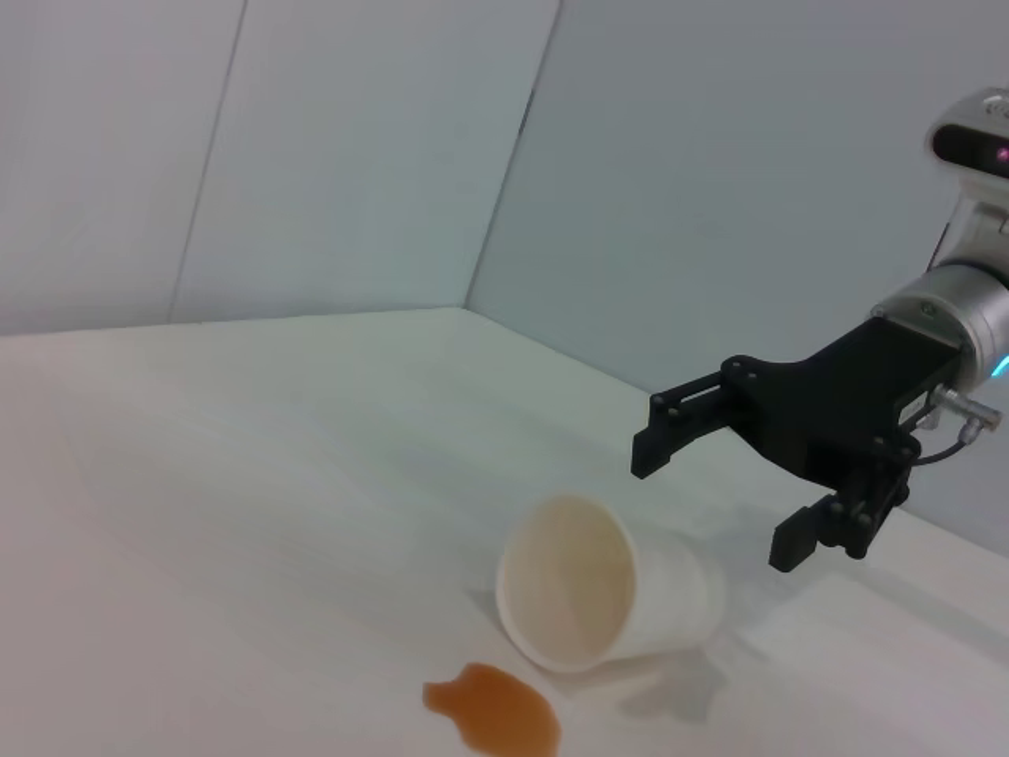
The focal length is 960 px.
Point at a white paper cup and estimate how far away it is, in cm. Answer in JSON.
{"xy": [607, 584], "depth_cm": 40.1}
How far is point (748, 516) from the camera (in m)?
0.679
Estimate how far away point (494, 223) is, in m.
0.966
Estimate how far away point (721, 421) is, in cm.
41.5
